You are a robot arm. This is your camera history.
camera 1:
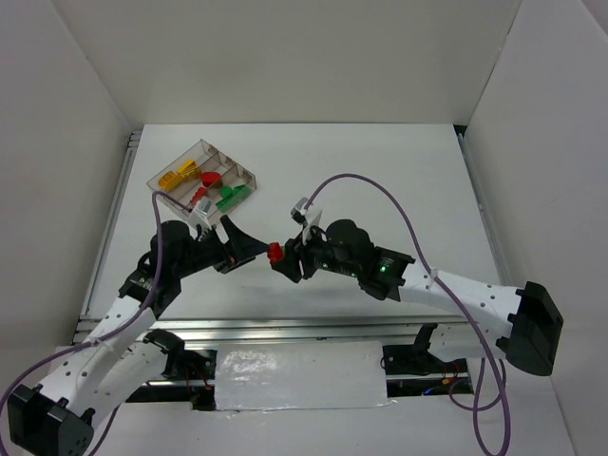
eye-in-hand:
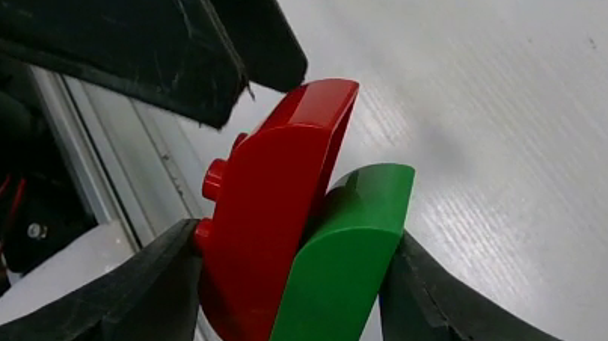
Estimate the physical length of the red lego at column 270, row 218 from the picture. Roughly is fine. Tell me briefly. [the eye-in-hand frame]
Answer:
Around 0.06 m, longest side.
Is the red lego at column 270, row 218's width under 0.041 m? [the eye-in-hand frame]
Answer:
yep
